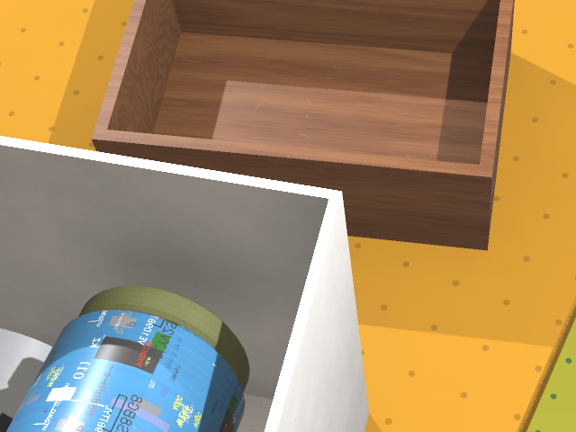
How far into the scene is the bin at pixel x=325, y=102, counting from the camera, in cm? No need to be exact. 79
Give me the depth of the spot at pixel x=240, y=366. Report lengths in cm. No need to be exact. 56
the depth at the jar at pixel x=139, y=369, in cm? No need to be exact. 52
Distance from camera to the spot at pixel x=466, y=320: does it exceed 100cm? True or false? False.
